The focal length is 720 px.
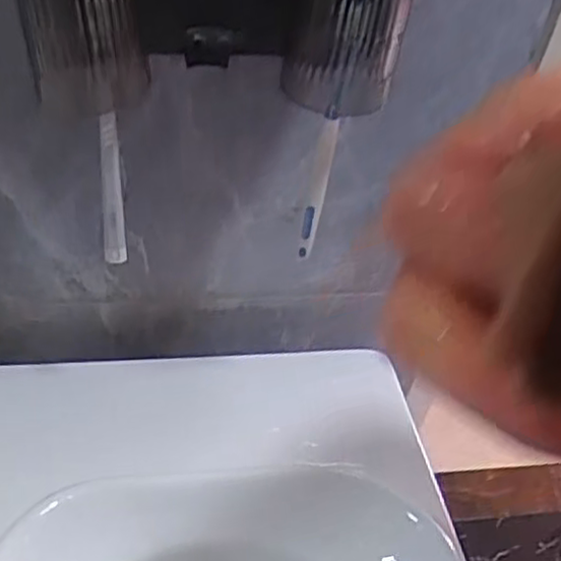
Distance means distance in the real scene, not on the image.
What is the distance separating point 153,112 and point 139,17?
11.4 centimetres

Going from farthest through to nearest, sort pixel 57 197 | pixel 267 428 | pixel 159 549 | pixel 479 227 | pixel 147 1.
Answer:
pixel 267 428 > pixel 57 197 > pixel 159 549 > pixel 147 1 > pixel 479 227

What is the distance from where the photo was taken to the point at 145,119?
1.882 feet

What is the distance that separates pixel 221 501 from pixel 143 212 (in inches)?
10.51

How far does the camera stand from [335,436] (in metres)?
0.702

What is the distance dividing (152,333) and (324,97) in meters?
0.344

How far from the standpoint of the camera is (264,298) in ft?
2.417

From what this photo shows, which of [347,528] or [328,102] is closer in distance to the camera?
[328,102]

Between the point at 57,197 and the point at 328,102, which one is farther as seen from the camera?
the point at 57,197

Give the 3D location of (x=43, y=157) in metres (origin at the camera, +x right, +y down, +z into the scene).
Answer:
(-0.187, -0.093, 0.572)

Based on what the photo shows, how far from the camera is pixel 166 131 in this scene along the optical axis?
58.5 cm

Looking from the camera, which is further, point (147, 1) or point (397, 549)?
point (397, 549)

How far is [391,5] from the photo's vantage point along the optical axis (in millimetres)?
451

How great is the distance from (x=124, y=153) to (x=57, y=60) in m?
0.152

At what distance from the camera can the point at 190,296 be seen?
0.718 meters

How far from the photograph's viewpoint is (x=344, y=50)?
1.534ft

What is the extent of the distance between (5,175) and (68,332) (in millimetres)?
189

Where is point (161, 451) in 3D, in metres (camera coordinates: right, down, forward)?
(-0.117, 0.167, 0.671)

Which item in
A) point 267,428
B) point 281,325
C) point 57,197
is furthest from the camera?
point 281,325

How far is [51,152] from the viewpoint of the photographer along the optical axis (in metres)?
0.570

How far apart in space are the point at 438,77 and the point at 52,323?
1.339ft

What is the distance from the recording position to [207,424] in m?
0.681

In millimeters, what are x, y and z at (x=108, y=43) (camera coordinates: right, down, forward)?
(-101, -131, 437)
